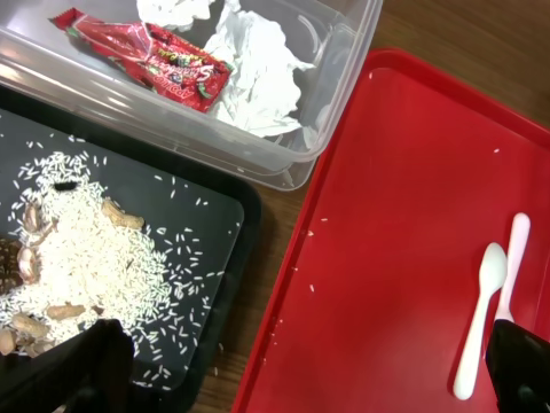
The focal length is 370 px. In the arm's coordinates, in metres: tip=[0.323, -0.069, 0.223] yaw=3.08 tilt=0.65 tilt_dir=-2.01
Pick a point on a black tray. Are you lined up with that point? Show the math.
Black tray: at (218, 196)
Going straight down, the gripper lands at: (235, 284)
Offset right in the picture ≈ -0.018 m
Offset up in the picture ≈ 0.073 m
Picture right, in the arm's axes = (cos(yaw), sin(yaw)) = (cos(3.08), sin(3.08)) = (-0.998, 0.062)
Picture up, in the arm's axes = (-sin(yaw), cos(yaw)) = (-0.062, -0.998)
Move = offset right · picture right + offset up · picture up = -0.018 · (-0.998, 0.062) + 0.073 · (-0.062, -0.998) = (0.013, -0.074) m
New position = tip + move = (0.323, -0.069) + (0.013, -0.074) = (0.336, -0.143) m
Length of the move = √(0.013² + (-0.074)²) = 0.075 m
Lined up (within 0.02 m)? 0.075 ≥ 0.02, so no
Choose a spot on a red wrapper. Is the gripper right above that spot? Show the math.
Red wrapper: at (155, 63)
Going straight down, the gripper lands at: (235, 284)
Offset right in the picture ≈ -0.073 m
Offset up in the picture ≈ 0.176 m
Picture right, in the arm's axes = (cos(yaw), sin(yaw)) = (cos(3.08), sin(3.08)) = (-0.998, 0.062)
Picture up, in the arm's axes = (-sin(yaw), cos(yaw)) = (-0.062, -0.998)
Move = offset right · picture right + offset up · picture up = -0.073 · (-0.998, 0.062) + 0.176 · (-0.062, -0.998) = (0.062, -0.180) m
New position = tip + move = (0.323, -0.069) + (0.062, -0.180) = (0.385, -0.249) m
Length of the move = √(0.062² + (-0.180)²) = 0.190 m
Lined up (within 0.02 m)? 0.190 ≥ 0.02, so no
